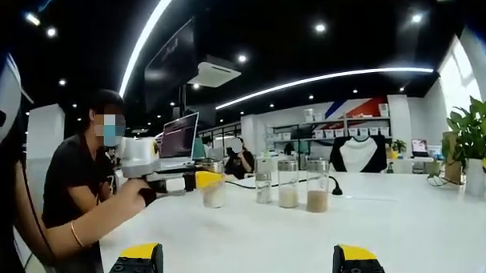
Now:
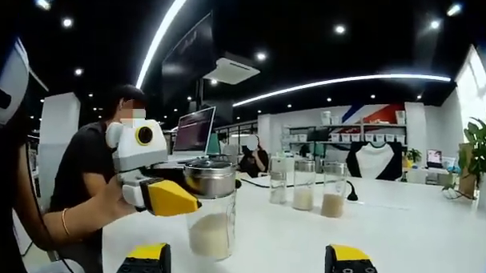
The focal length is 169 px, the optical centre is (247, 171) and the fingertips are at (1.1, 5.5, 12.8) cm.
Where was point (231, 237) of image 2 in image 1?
[221, 238]
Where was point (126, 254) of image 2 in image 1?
[119, 254]
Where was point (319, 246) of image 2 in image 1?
[307, 243]
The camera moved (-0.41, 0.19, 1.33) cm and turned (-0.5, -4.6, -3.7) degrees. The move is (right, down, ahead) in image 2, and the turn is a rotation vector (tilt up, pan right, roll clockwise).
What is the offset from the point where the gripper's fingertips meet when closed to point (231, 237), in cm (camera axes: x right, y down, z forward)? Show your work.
Same point in image 1: (221, 238)
Lens distortion: small
With the camera's turn undone = (221, 238) rotated by (0.5, 4.6, 3.7) degrees = (231, 234)
Parallax in y = 234 - 237 = -3 px, too small to triangulate
Depth ≈ 14.0 cm
Right of the camera ≈ -1.3 cm
Down from the camera ≈ 5.8 cm
Offset = (right, down, depth) - fingertips = (-1.3, 5.8, 14.0) - (1.1, 5.5, 12.8) = (-2.4, 0.3, 1.2) cm
Is that point where the fingertips would close? maybe
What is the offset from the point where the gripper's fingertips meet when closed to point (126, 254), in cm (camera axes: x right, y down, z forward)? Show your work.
Same point in image 1: (119, 254)
Lens distortion: too large to triangulate
Depth ≈ 18.1 cm
Right of the camera ≈ -18.0 cm
Down from the camera ≈ 12.4 cm
Offset = (right, down, depth) - fingertips = (-18.0, 12.4, 18.1) - (1.1, 5.5, 12.8) = (-19.1, 6.9, 5.3) cm
Is that point where the fingertips would close? no
